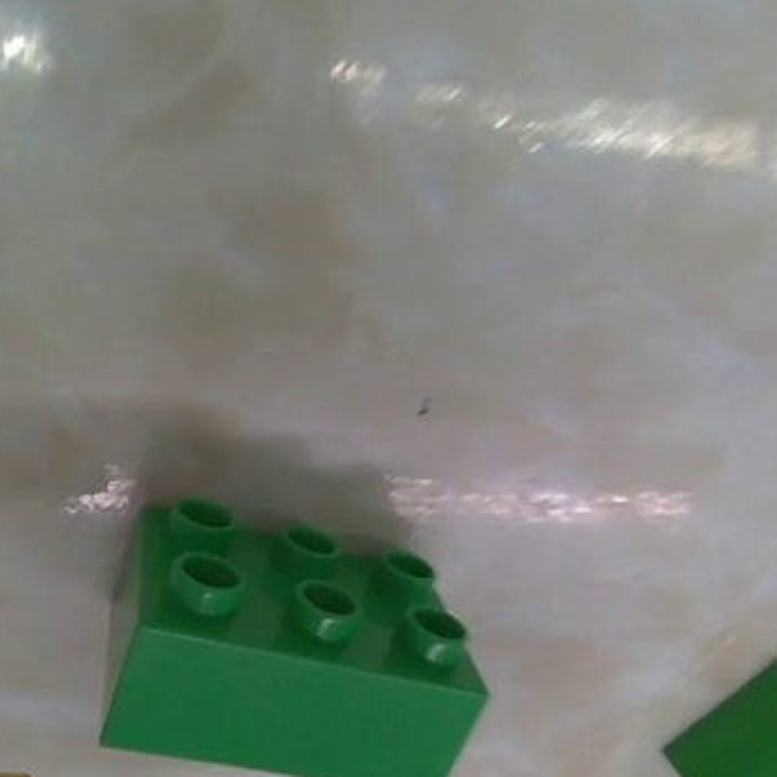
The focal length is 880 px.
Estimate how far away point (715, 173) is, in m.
0.123
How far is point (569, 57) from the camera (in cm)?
11.3
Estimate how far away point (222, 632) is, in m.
0.108
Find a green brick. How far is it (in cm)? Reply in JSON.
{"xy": [296, 661], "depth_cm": 10.9}
